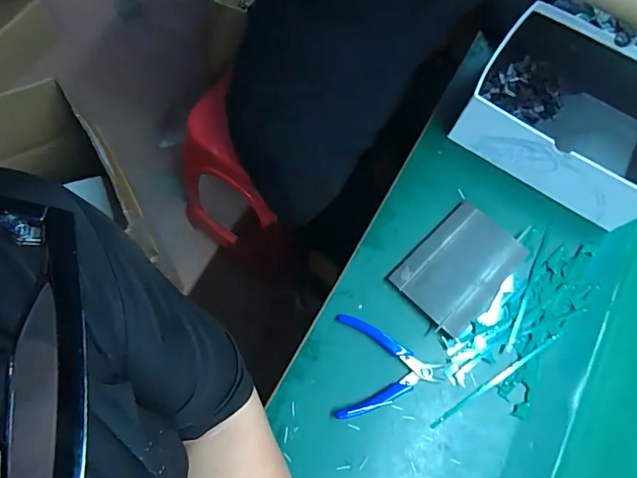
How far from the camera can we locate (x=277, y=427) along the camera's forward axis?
0.465 m

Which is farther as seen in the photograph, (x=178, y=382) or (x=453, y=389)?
(x=453, y=389)

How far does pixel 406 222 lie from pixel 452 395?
0.207 m

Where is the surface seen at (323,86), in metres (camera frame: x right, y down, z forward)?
(0.006, -0.220, 0.639)

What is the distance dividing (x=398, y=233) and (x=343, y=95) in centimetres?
23.4

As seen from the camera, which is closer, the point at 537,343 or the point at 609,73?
the point at 537,343

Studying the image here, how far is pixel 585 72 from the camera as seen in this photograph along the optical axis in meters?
0.626

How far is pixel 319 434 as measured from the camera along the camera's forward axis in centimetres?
46.8

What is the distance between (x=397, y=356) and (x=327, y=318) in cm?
8.9

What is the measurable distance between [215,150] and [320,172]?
23.4cm

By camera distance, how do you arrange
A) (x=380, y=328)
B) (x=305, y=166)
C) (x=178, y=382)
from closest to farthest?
1. (x=178, y=382)
2. (x=380, y=328)
3. (x=305, y=166)

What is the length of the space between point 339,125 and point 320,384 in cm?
39.2

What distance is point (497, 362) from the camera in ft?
1.666

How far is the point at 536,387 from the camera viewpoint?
50.2 centimetres

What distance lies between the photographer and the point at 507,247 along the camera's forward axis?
1.801 feet

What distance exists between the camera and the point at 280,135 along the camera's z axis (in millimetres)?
719

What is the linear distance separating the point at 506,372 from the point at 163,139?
1161mm

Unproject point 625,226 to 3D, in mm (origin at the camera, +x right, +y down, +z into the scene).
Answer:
(392, -17, 587)

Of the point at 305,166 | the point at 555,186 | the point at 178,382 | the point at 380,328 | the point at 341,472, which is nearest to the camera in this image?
the point at 178,382

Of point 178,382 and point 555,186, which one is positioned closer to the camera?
point 178,382

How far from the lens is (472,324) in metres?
0.513

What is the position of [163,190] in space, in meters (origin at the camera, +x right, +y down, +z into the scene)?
(-0.477, -0.151, 1.327)

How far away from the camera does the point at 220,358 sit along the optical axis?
38.2cm
